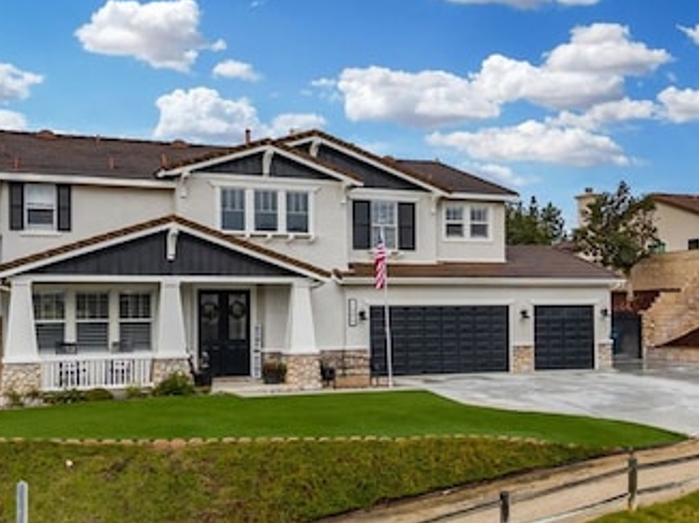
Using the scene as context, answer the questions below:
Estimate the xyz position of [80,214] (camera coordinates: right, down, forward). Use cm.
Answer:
(-766, -132, 2518)

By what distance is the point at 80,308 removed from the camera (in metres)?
24.1

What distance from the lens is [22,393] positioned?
71.0 feet

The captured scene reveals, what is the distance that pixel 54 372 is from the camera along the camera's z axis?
2211 centimetres

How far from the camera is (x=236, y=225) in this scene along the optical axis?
26502 millimetres

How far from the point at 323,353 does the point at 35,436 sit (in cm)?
1088

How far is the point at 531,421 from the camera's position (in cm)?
1834

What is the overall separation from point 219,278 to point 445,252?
30.5 feet

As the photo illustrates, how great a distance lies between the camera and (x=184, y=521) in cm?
1394

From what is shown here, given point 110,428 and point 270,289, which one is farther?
point 270,289

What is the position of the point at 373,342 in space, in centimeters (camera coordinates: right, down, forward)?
(75, 256, 2704)

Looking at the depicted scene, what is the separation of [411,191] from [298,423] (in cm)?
1302

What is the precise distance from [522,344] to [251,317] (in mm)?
9133

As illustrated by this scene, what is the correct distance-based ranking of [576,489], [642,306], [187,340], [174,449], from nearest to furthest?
[576,489], [174,449], [187,340], [642,306]

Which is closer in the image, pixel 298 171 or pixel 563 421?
pixel 563 421

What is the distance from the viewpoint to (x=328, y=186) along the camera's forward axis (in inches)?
1083

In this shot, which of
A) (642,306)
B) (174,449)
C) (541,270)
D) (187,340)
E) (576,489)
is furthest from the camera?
(642,306)

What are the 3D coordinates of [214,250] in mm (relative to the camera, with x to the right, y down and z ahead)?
(-3671, -279, 23946)

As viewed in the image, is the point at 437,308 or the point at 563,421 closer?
the point at 563,421

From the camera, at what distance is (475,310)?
28113mm

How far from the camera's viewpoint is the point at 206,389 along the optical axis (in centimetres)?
2313

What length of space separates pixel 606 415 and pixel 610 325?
37.8 feet

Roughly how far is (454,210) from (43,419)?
1626cm
